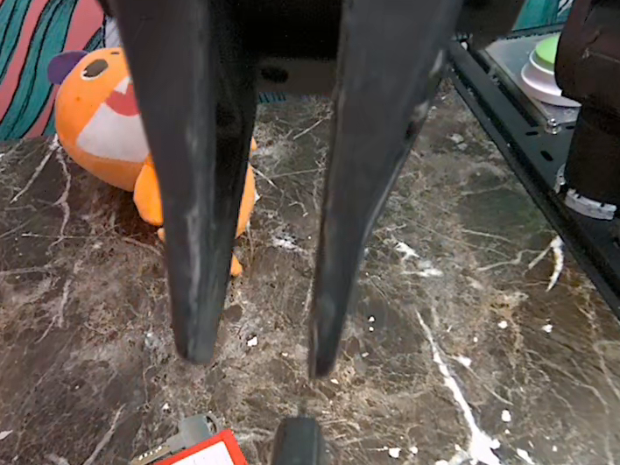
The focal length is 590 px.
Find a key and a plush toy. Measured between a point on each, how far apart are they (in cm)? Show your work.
Key: pixel (199, 426), depth ≈ 34.0 cm
Plush toy: pixel (100, 128), depth ≈ 45.6 cm
Offset across the image ≈ 21.4 cm
Depth offset = 45.6 − 34.0 = 11.6 cm
Distance = √(offset across the image² + depth offset²) = √(21.4² + 11.6²) = 24.3 cm
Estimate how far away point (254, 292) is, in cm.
41.7
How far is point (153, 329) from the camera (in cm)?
40.0
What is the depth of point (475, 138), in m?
0.529
